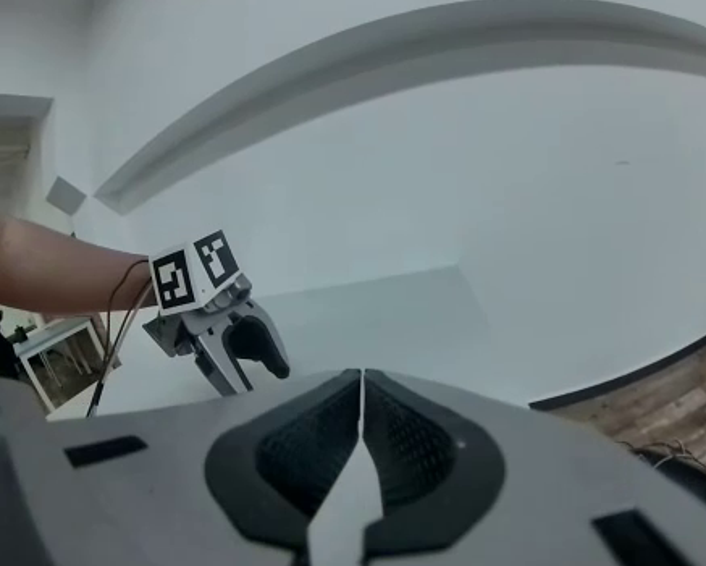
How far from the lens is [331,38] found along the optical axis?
501mm

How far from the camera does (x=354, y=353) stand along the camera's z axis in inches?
19.29

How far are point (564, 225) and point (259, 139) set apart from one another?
45.47 inches

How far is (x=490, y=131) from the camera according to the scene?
618 millimetres

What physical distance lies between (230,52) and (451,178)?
0.87 metres

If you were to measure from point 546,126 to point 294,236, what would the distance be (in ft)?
3.19

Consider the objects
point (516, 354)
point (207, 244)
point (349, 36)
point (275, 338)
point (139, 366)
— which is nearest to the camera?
point (207, 244)

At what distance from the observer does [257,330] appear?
0.31 metres

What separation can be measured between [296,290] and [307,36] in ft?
2.96

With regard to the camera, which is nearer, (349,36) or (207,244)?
(207,244)

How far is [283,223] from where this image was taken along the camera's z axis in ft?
2.96

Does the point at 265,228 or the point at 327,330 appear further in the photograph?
the point at 265,228

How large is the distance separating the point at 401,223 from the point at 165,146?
1109 mm

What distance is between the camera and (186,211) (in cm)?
100.3

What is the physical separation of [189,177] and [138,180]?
0.46 m

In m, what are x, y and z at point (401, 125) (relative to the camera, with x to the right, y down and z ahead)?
(0.157, -0.505, 0.680)

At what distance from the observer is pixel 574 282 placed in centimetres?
70.9

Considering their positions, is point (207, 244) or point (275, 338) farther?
point (275, 338)

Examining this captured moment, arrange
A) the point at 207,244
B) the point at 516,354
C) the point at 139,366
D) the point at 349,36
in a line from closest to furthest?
the point at 207,244
the point at 349,36
the point at 139,366
the point at 516,354

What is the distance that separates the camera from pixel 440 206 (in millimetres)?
744

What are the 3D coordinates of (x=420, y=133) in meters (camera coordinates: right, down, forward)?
(0.218, -0.474, 0.674)

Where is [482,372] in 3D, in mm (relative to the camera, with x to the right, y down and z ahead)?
(191, 138, 335)

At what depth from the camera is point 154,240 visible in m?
1.13
